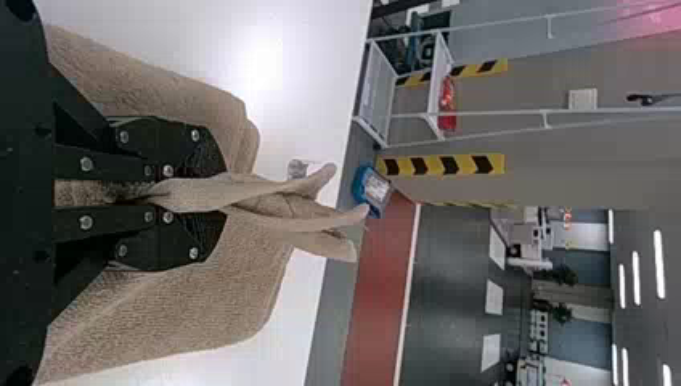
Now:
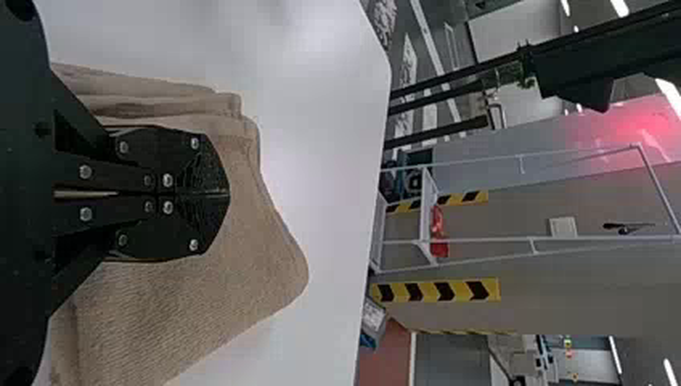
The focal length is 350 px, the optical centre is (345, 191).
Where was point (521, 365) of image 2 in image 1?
[519, 235]
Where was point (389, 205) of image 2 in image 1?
[399, 77]
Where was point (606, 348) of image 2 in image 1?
[603, 221]
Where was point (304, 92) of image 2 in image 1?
out of view
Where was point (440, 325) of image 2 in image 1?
[444, 198]
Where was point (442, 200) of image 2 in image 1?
[456, 71]
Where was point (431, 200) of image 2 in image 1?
[443, 71]
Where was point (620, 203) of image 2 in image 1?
[654, 71]
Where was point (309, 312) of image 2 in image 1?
[278, 168]
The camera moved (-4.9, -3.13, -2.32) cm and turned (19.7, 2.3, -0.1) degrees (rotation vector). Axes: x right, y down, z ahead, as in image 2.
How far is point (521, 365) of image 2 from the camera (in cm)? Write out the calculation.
Match in image 1: (519, 235)
Lens distortion: small
Corrected for the turn = (519, 235) rotated by (-19.7, -2.3, 0.1) degrees = (520, 366)
Shift in x = 520 - 521 = -1 px, too small to triangulate
Depth ≈ 695.0 cm
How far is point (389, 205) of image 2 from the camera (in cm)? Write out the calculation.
Match in image 1: (399, 77)
Lens distortion: small
Corrected for the turn = (399, 77) rotated by (-19.7, -2.3, 0.1) degrees = (382, 201)
Shift in x = 382 - 389 = -7 px, too small to triangulate
Depth ≈ 258.2 cm
